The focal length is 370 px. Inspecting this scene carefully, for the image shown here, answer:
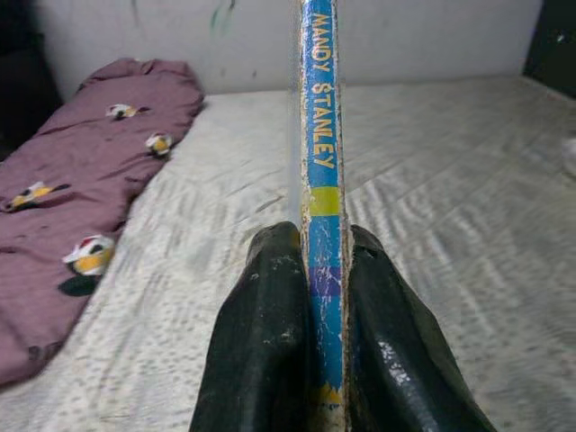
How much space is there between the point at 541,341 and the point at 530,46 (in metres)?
1.231

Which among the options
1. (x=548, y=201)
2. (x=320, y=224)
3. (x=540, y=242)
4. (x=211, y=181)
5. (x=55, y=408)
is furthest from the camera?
(x=211, y=181)

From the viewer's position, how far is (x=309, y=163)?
8.6 centimetres

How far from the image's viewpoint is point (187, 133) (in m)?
1.091

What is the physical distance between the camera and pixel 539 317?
48.9 centimetres

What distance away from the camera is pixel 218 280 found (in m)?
0.585

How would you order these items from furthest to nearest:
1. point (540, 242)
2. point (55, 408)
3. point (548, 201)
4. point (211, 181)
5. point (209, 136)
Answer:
point (209, 136) → point (211, 181) → point (548, 201) → point (540, 242) → point (55, 408)

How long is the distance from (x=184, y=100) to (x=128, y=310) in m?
0.845

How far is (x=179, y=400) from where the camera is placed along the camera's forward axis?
0.429m

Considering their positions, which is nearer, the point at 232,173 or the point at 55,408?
the point at 55,408

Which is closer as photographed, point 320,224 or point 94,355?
point 320,224

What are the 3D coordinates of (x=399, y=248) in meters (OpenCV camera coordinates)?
(0.182, 0.056, 0.615)

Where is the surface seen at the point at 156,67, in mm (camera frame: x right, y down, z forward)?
(-485, -533, 1318)

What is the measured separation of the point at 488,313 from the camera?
498 mm

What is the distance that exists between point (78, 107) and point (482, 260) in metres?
1.221

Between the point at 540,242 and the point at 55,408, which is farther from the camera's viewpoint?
the point at 540,242

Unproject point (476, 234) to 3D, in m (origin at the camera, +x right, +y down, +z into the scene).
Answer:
(0.324, 0.033, 0.634)

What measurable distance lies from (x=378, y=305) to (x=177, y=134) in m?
1.077

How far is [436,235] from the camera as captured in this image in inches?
25.12

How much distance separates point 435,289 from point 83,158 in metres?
0.886

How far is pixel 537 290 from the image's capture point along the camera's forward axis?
0.526 metres

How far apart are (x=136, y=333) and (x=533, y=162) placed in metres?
0.879

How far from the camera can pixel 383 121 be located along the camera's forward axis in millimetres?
1072
